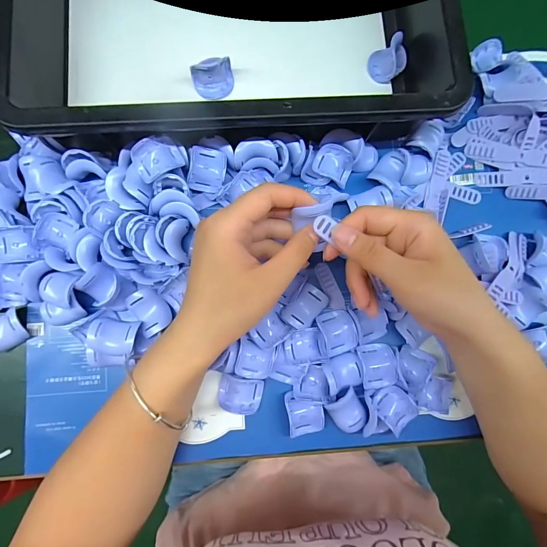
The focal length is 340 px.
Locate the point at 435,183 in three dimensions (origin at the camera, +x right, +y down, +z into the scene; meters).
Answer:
(0.156, -0.086, 0.328)

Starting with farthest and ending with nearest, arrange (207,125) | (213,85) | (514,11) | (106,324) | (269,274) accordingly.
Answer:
(514,11)
(213,85)
(106,324)
(207,125)
(269,274)

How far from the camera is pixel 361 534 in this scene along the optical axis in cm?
23.2

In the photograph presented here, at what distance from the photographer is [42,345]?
300 millimetres

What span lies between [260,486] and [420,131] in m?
0.389

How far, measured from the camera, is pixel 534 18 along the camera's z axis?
0.832 m

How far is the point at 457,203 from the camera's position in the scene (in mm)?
331

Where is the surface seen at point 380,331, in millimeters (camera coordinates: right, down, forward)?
(97, 53, 310)

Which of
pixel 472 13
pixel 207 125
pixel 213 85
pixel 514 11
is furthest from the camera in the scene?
pixel 472 13

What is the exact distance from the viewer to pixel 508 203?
331 mm

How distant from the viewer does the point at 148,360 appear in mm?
237

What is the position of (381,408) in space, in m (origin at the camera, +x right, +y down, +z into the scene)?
(0.093, 0.117, 0.296)

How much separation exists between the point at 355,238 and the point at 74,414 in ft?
0.920

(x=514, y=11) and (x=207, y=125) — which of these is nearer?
(x=207, y=125)

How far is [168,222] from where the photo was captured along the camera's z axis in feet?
0.933

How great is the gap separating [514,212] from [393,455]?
305 mm

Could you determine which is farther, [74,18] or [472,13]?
[472,13]

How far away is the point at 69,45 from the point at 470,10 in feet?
3.629

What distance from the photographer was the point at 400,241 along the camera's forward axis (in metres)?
0.233

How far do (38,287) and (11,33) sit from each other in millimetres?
191

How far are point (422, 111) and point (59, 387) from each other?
377mm

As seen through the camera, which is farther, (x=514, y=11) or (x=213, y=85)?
(x=514, y=11)

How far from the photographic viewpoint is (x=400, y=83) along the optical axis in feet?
1.099
